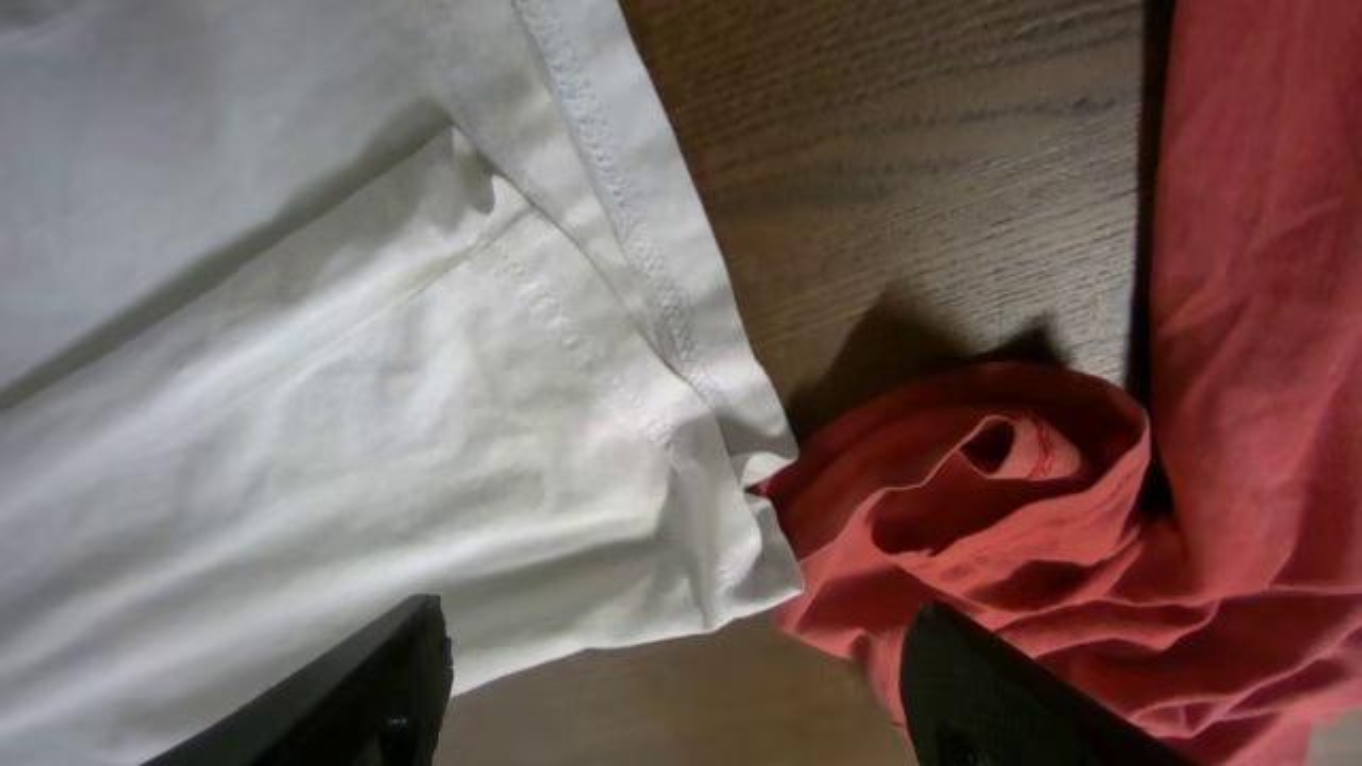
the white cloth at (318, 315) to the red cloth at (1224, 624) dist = 11.1in
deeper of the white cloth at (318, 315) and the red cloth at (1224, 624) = The red cloth
